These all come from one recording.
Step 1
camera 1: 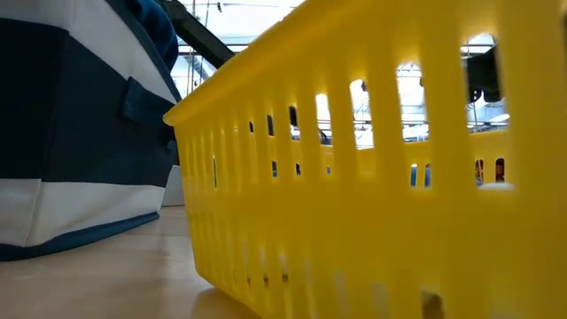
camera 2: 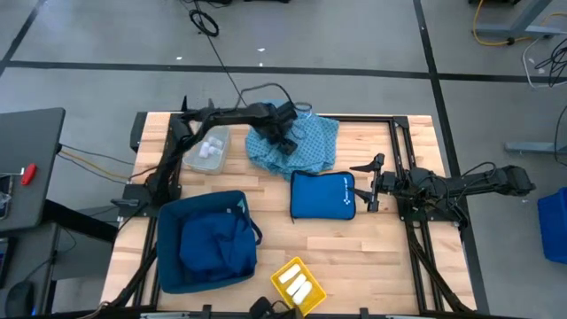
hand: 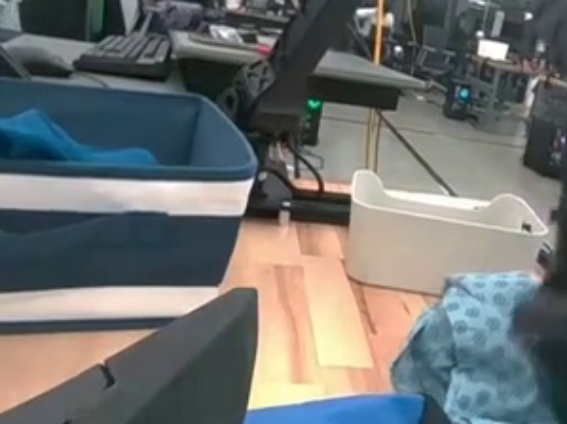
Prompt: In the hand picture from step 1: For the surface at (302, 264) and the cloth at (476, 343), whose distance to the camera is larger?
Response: The surface at (302, 264)

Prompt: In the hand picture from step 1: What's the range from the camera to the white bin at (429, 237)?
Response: Around 56.6 cm

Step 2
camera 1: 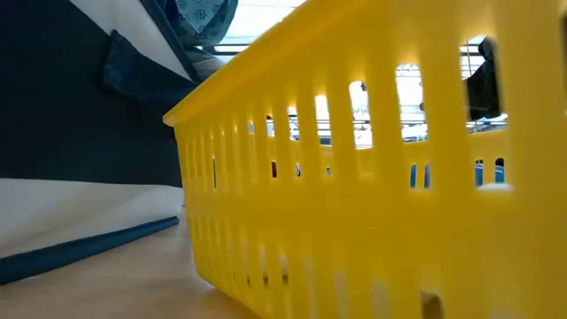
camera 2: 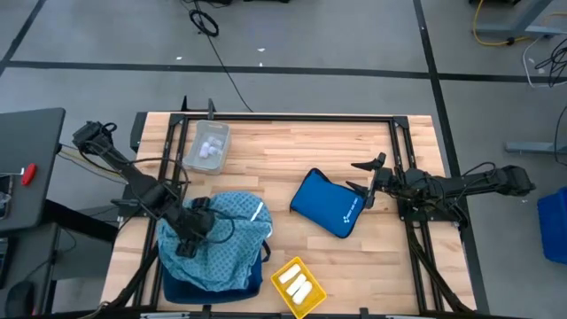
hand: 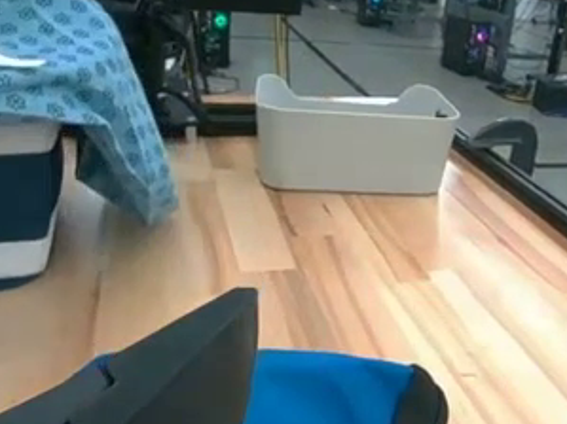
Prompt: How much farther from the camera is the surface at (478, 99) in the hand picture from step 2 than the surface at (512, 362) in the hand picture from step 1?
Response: 392.5 cm

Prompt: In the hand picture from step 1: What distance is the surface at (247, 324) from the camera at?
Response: Around 9.7 cm

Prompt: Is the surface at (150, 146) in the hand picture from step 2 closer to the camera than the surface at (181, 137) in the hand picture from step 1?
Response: Yes

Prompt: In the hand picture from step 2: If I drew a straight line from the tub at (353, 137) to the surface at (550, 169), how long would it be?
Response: Around 291.6 cm

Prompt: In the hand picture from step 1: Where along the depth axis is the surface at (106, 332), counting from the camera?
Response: Around 46.7 cm

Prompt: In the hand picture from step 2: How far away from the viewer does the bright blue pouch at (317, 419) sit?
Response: Around 22.8 cm

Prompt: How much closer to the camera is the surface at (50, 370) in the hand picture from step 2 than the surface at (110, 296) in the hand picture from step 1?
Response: 9.6 cm

